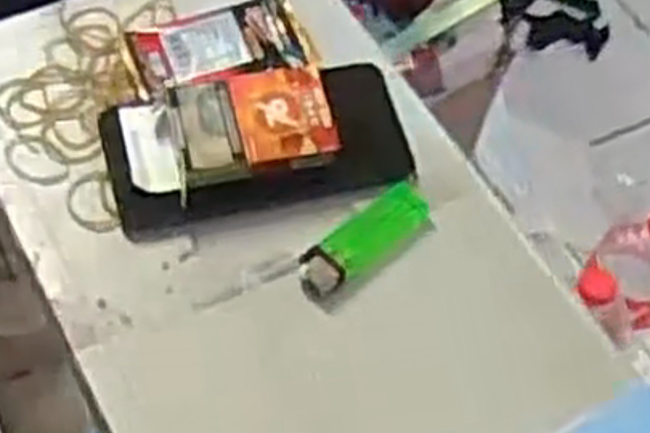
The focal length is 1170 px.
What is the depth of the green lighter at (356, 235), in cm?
60.4
